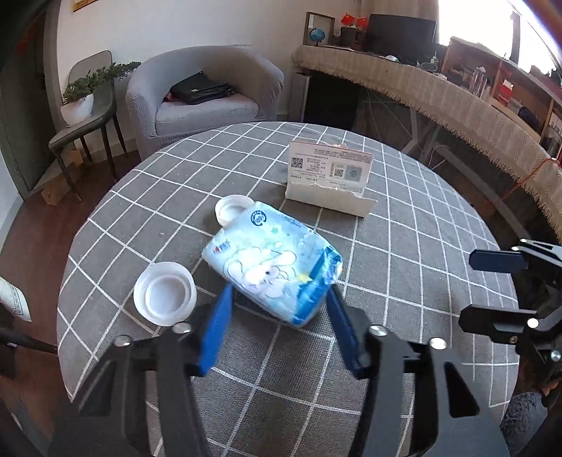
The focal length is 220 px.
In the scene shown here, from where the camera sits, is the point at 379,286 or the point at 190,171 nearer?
the point at 379,286

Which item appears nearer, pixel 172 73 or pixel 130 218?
pixel 130 218

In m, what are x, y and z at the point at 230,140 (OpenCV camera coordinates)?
(-0.062, -0.118, 0.256)

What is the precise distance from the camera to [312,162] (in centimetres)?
18.4

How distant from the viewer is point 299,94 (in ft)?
4.221

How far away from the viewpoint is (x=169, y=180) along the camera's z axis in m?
0.193

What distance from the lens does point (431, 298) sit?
0.434ft

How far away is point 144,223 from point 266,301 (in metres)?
0.122

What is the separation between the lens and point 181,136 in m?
0.804

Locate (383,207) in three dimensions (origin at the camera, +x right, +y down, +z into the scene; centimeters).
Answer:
(10.3, -2.5, 19.6)

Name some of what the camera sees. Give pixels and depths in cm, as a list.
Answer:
- tissue pack [274,260]: 12.2 cm
- desk [404,281]: 14.2 cm
- torn card box [328,175]: 18.9 cm

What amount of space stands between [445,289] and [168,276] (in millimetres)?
211

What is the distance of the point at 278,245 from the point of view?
0.128m

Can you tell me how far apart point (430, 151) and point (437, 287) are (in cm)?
109.3

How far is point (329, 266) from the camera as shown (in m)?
0.121

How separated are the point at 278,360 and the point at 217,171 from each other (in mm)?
180

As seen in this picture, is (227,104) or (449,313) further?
(227,104)

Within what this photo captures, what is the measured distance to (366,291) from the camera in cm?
13.5
